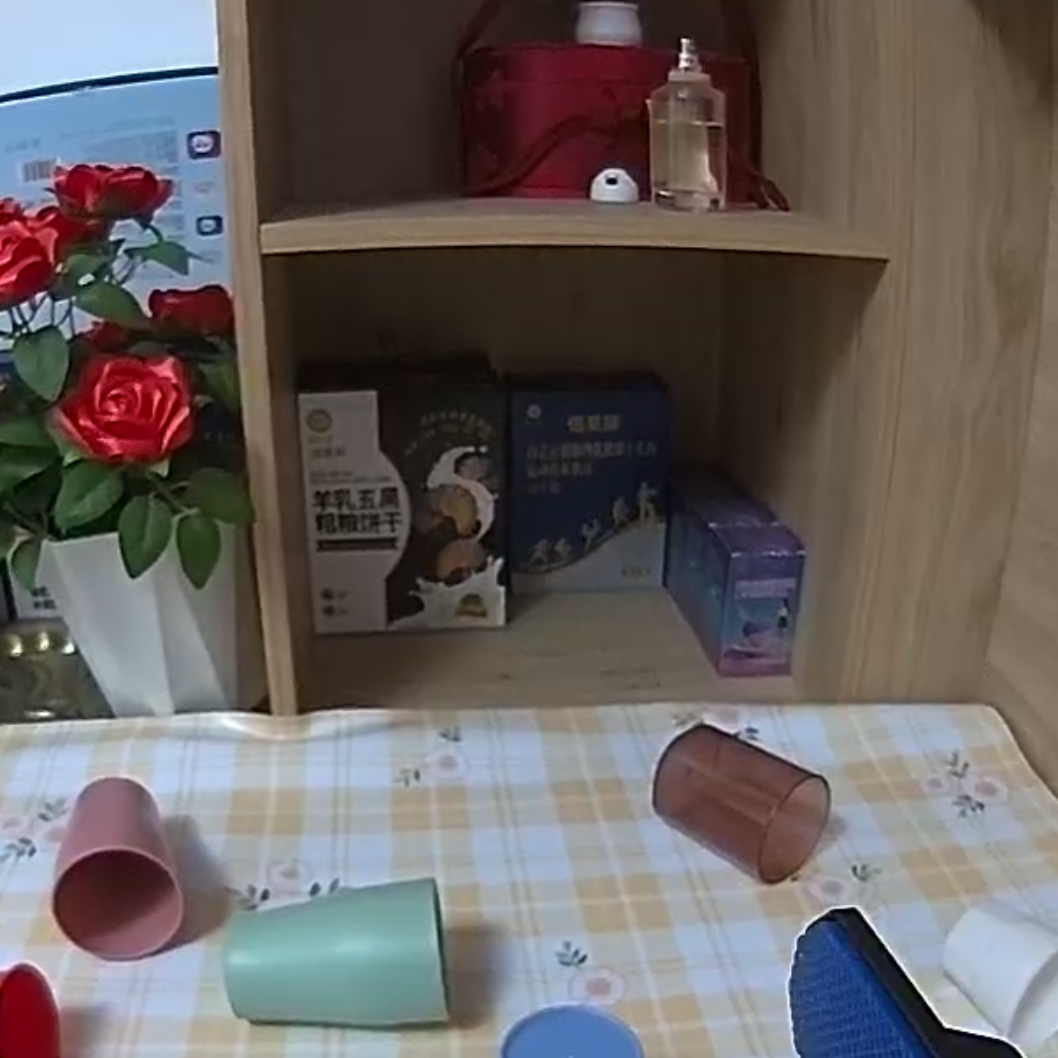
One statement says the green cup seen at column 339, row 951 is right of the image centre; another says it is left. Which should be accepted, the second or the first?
the second
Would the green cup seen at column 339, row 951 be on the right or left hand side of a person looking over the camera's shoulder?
left
